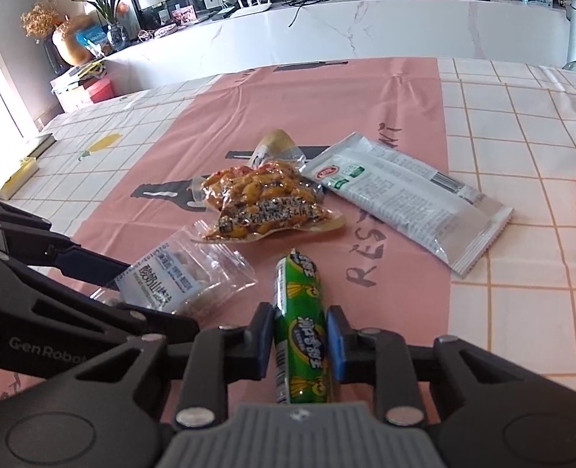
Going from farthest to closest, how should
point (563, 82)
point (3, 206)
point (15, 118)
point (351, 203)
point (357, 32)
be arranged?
1. point (15, 118)
2. point (357, 32)
3. point (563, 82)
4. point (351, 203)
5. point (3, 206)

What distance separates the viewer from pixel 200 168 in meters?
0.312

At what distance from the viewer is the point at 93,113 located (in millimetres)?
556

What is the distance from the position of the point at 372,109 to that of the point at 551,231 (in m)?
0.203

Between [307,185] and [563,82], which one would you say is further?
[563,82]

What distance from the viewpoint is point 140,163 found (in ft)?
1.157

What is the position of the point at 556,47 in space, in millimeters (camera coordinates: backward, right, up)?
(-1122, 1232, 863)

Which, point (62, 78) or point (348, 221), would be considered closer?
point (348, 221)

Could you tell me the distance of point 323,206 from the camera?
0.236 meters

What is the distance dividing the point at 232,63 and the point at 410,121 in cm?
168.1

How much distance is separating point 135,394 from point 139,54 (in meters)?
2.225

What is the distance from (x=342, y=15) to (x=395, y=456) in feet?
5.639

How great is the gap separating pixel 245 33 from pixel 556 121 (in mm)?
1664

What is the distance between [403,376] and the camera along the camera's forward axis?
0.070 metres

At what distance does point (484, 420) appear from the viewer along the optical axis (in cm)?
5.1

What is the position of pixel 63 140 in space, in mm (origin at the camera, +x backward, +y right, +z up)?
(-508, -387, 158)

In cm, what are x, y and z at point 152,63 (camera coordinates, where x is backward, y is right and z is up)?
(-182.9, -80.5, 99.8)

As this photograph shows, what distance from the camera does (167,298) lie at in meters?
0.187

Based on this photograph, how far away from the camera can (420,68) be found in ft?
1.231

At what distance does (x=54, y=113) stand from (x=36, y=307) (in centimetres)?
306.6

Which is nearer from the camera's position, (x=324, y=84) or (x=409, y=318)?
(x=409, y=318)

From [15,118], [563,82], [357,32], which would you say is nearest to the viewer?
[563,82]

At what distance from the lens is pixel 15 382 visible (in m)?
0.183
